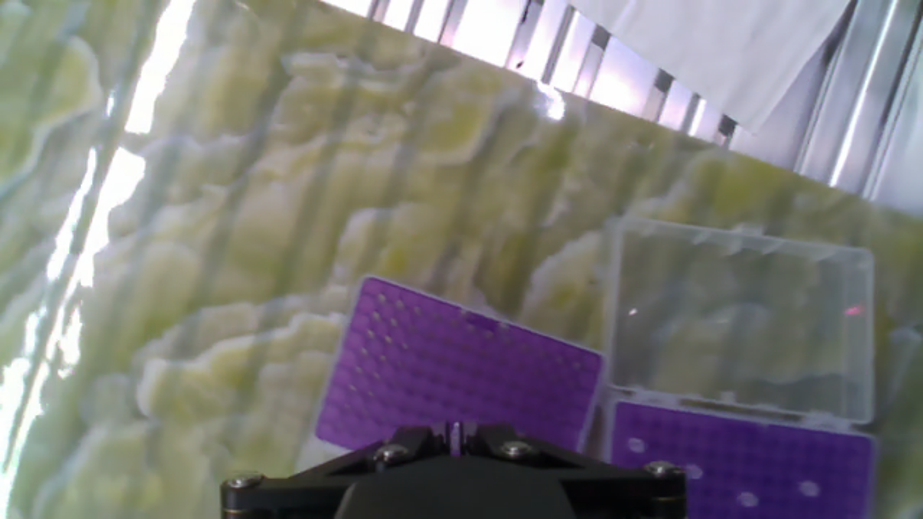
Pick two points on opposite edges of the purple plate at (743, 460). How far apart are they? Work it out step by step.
Physical size ≈ 12.0 cm
Opposite edges: (612, 453), (872, 489)
Size in pixels = √((872 - 612)² + (489 - 453)²) = 262 px
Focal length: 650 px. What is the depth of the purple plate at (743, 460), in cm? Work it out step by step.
Distance = focal length · physical size / size in pixels = 650 · 12.0 / 262 = 29.8 cm
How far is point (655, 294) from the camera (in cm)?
35.0
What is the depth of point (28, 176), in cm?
35.7
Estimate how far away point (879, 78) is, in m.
0.354
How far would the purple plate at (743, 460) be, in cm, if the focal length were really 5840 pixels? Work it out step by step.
Distance = focal length · physical size / size in pixels = 5840 · 12.0 / 262 = 267.5 cm
